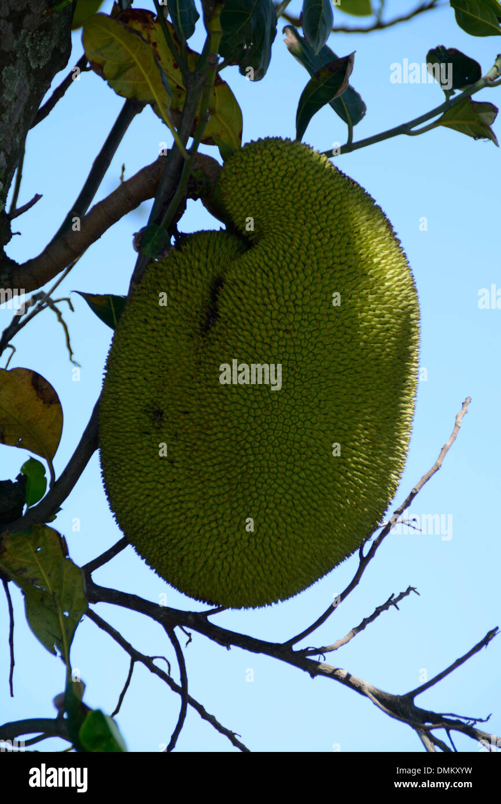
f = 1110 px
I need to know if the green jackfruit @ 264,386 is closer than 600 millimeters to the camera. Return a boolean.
false

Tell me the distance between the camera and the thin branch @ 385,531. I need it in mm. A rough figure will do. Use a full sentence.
Relative to the camera, the thin branch @ 385,531 sits at a depth of 1078 millimeters.

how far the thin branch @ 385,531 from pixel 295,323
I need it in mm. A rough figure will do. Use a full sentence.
The direct distance between the thin branch @ 385,531 and pixel 295,323 works out to 235 millimeters.

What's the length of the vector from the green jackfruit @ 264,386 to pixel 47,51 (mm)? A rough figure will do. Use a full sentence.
The estimated distance from pixel 47,51 to the green jackfruit @ 264,386 is 373 millimeters.

